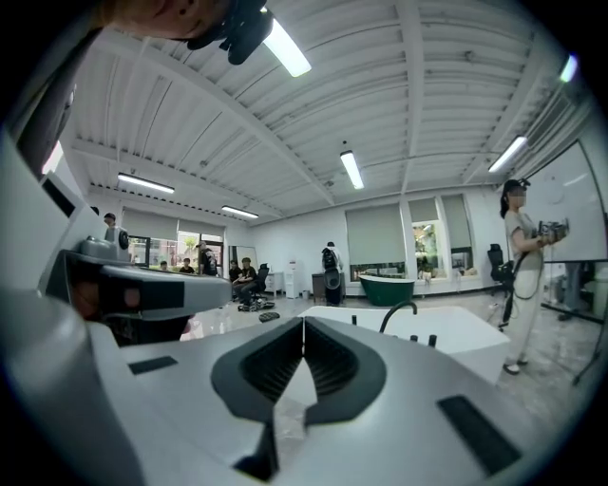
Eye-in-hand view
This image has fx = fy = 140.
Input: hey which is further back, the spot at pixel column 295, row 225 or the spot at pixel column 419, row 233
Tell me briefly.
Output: The spot at pixel column 295, row 225, by depth.
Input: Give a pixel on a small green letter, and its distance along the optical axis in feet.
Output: This image doesn't seem to have a small green letter in it.
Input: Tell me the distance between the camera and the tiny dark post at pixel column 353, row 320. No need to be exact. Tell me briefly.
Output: 2 ft from the camera.
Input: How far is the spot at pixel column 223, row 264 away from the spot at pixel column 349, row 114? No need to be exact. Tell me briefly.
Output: Roughly 18 ft in a straight line.
